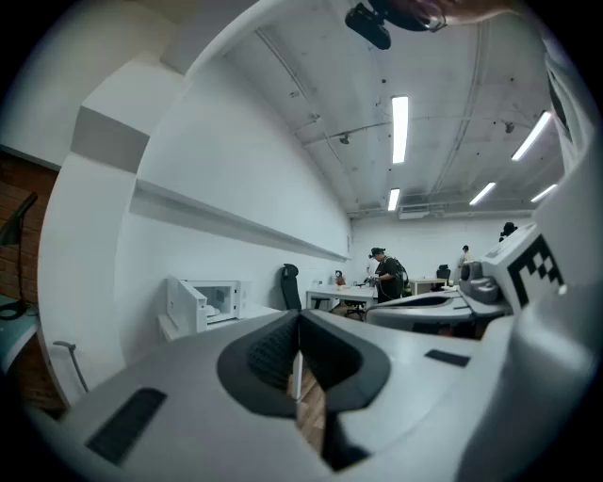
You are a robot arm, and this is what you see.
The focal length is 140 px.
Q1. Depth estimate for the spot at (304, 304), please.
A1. roughly 2.096 meters

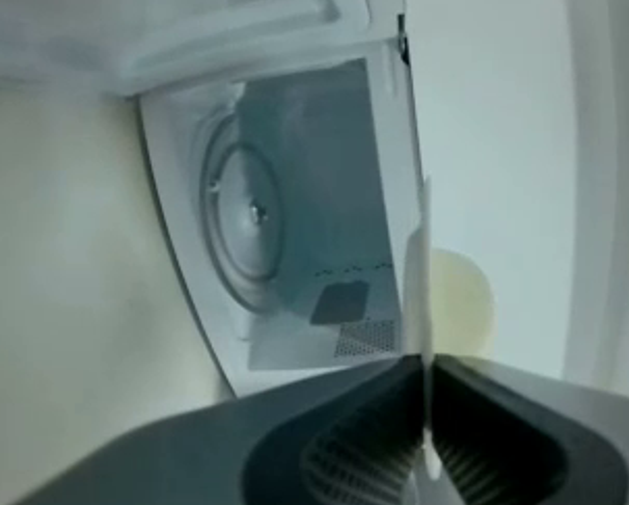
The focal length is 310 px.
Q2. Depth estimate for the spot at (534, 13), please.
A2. roughly 0.333 meters

